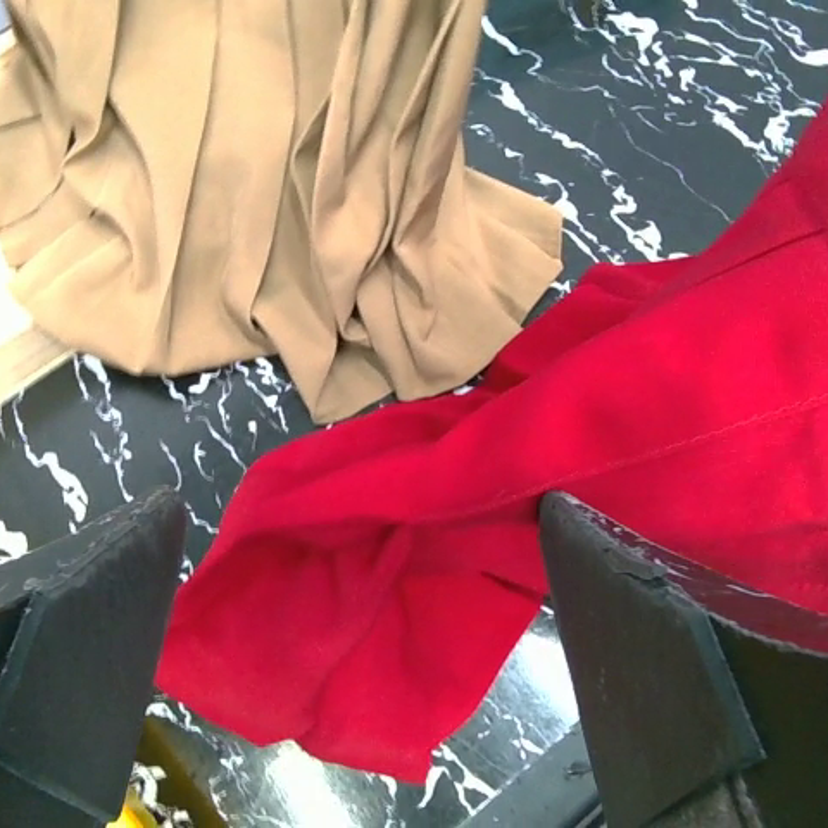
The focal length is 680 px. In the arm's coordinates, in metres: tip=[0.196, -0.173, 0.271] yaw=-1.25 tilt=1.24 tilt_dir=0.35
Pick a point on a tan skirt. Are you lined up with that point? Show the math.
Tan skirt: at (211, 181)
Where the gripper would land if lowered vertically: (366, 514)
Gap right in the picture ≈ -0.111 m
Gap up in the picture ≈ 0.249 m
Picture right, in the arm's axes = (cos(yaw), sin(yaw)) = (cos(-1.25), sin(-1.25)) = (0.315, -0.949)
Picture up, in the arm's axes = (-sin(yaw), cos(yaw)) = (0.949, 0.315)
Move = gap right × picture right + gap up × picture up = -0.111 × (0.315, -0.949) + 0.249 × (0.949, 0.315) = (0.201, 0.184) m
New position = tip + move = (0.196, -0.173) + (0.201, 0.184) = (0.397, 0.011) m
Distance to move = √(0.201² + 0.184²) = 0.273 m
Lined up (within 0.02 m)? 0.273 ≥ 0.02, so no
